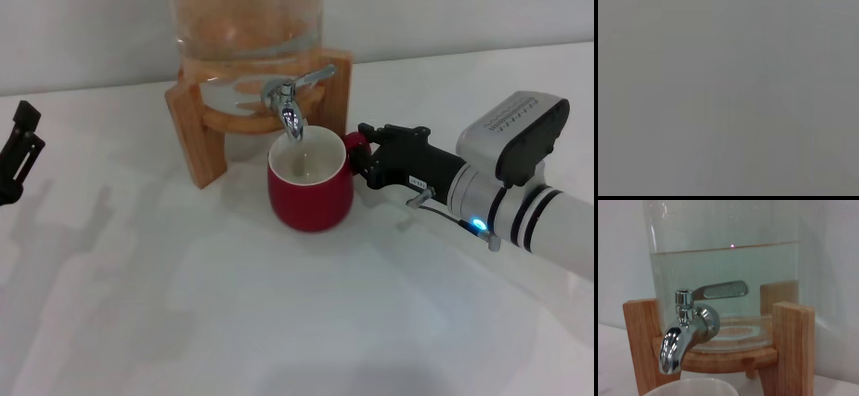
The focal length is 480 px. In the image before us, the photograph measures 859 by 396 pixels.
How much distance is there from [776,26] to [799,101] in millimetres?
82

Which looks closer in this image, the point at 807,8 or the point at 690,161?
the point at 690,161

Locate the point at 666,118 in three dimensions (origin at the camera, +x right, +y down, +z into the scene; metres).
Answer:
(-0.057, 0.019, 0.441)

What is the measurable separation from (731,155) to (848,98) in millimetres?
132

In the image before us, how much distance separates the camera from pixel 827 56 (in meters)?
0.49

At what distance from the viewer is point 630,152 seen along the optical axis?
1.394ft

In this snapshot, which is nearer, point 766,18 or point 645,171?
point 645,171

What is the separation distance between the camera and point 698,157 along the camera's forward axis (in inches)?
17.09

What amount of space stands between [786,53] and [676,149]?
0.15 meters

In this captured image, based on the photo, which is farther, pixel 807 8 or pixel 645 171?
pixel 807 8

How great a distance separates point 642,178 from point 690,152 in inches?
1.93

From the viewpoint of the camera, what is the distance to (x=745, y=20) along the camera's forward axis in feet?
1.61

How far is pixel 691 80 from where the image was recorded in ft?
1.50

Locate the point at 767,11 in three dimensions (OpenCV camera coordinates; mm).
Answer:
(39, -88, 497)

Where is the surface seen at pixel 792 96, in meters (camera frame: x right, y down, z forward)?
(0.062, -0.001, 0.470)

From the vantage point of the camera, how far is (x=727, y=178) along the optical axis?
1.419ft

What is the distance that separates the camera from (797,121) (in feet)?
1.52

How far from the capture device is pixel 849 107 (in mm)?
477

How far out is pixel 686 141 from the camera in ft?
1.43

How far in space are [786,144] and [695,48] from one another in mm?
128

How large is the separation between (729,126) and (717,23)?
0.11 meters
